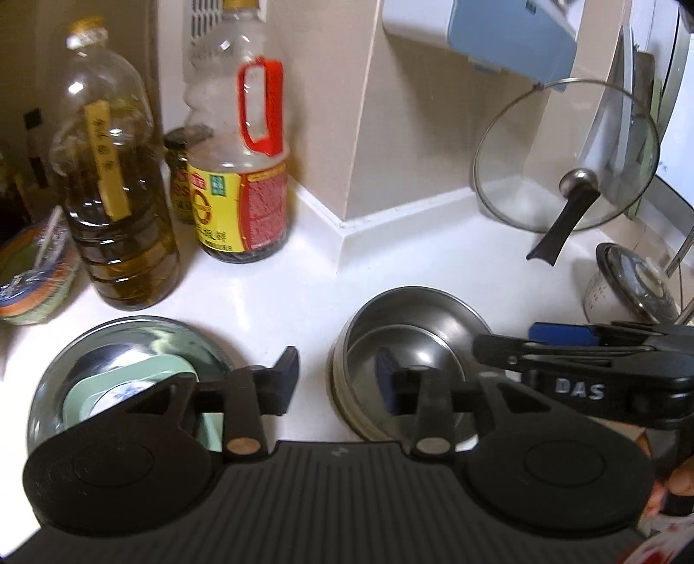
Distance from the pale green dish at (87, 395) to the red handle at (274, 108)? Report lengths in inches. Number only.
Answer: 12.4
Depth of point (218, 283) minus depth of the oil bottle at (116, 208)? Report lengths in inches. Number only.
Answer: 4.8
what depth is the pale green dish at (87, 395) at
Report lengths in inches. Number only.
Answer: 8.3
